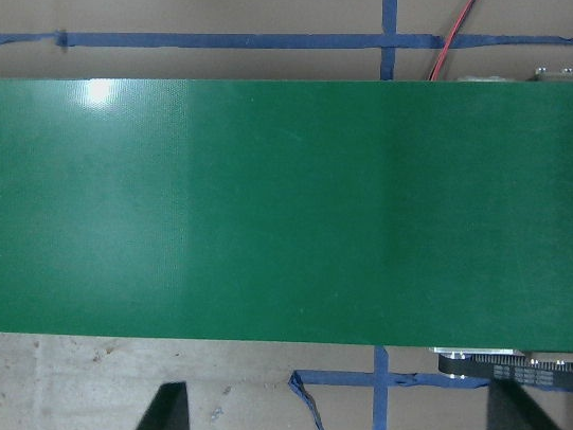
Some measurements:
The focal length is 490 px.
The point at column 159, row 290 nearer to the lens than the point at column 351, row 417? yep
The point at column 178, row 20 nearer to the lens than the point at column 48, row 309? nope
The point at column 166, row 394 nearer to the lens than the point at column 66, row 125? yep
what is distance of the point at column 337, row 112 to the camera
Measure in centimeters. Maybe 27.9 centimetres.
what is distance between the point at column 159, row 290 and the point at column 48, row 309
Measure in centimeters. About 6.7 centimetres.
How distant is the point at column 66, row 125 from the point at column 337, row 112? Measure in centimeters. Roughly 15.9 centimetres.
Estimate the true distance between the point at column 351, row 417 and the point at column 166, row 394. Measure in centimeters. Around 25.1 centimetres, point to point.
